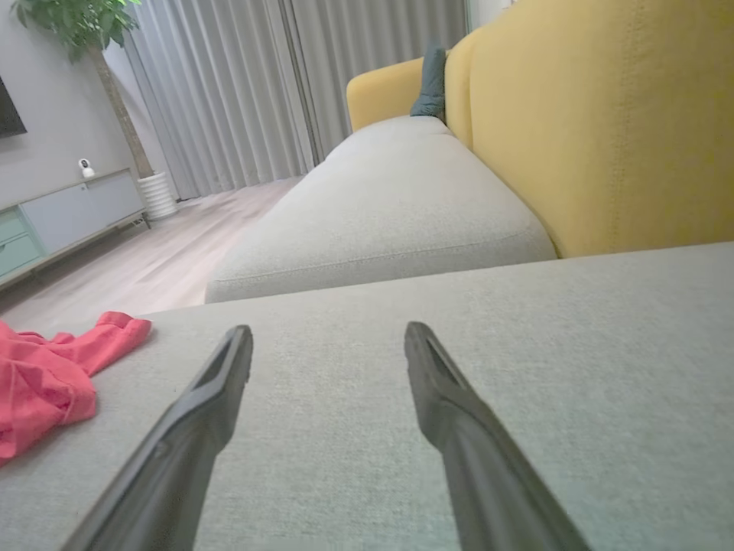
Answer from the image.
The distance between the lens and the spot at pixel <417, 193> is 0.70 meters.
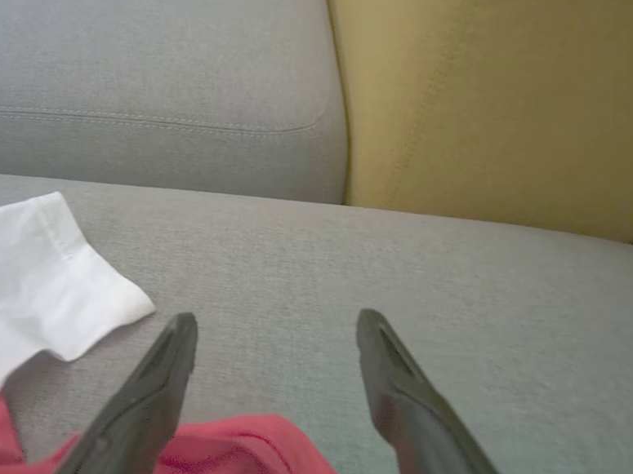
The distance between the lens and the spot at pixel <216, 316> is 0.20 meters.
